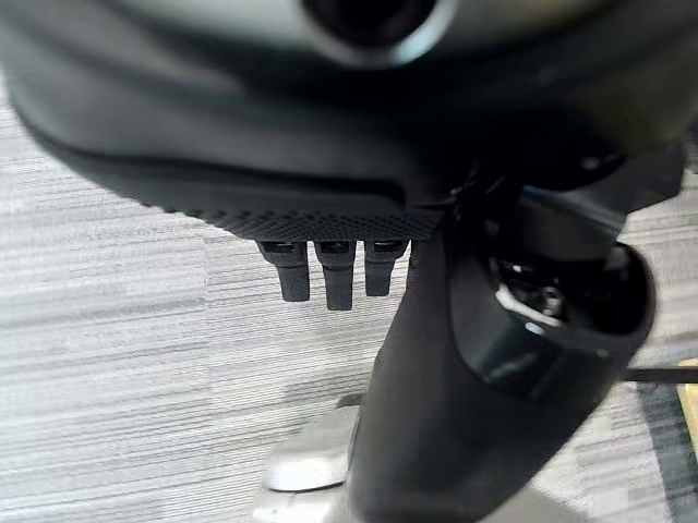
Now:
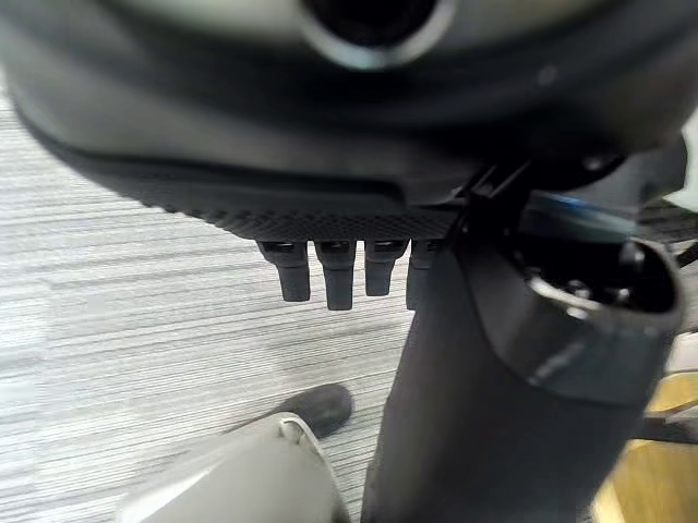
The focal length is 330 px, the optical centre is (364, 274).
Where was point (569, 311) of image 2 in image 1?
moved
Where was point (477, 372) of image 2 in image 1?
on the gripper
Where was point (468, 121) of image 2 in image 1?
on the gripper
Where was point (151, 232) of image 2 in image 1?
hidden
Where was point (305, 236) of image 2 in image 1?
on the gripper
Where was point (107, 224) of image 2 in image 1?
hidden
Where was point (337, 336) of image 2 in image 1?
hidden
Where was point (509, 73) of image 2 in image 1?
on the gripper
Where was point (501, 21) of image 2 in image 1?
on the gripper
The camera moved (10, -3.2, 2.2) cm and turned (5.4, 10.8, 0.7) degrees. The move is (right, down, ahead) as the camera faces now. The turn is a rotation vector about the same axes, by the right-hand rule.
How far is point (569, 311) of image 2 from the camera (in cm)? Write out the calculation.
Match in image 1: it moved, so can't triangulate
Depth ≈ 5.3 cm
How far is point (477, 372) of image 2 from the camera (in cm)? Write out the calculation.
Match in image 1: it moves with the camera, so can't triangulate
Depth ≈ 6.3 cm
